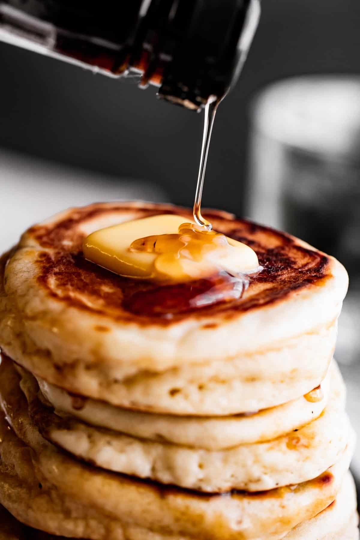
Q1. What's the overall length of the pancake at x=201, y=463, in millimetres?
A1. 87mm

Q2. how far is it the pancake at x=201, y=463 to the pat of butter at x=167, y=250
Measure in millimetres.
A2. 65mm

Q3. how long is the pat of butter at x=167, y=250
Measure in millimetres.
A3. 54mm

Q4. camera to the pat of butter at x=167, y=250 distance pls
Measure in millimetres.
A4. 281mm

